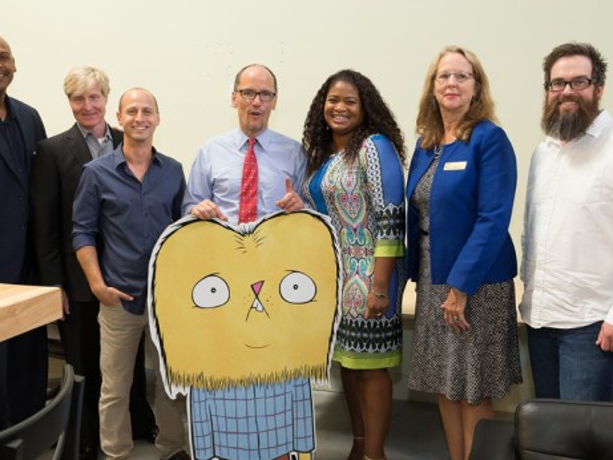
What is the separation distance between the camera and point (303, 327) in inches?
93.0

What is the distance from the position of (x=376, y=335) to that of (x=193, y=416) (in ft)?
2.33

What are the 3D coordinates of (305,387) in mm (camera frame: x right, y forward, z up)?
(-5, 2378, -554)

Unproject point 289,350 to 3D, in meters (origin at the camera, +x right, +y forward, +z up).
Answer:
(-0.06, 2.36, -0.42)

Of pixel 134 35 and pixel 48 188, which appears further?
pixel 134 35

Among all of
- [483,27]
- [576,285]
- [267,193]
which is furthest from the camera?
[483,27]

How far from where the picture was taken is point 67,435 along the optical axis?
4.53 ft

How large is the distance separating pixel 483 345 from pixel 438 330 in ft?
0.52

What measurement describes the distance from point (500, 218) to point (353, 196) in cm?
51

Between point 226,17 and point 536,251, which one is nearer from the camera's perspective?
point 536,251

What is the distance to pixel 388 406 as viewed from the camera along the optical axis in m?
2.57

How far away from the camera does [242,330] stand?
2333 millimetres

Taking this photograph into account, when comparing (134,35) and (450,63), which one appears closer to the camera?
(450,63)

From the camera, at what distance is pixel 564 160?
84.9 inches

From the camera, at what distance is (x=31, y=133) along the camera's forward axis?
292 centimetres

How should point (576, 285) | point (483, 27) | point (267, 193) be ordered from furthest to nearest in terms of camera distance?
point (483, 27) > point (267, 193) > point (576, 285)

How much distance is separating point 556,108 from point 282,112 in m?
1.85

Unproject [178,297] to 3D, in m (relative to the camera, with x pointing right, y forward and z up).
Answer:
(-0.44, 2.31, -0.23)

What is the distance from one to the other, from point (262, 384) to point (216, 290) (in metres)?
0.37

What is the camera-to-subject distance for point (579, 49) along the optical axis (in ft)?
6.90

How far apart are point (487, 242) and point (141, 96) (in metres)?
1.35

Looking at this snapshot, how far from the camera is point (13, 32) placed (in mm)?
4142

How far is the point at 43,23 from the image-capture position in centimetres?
408
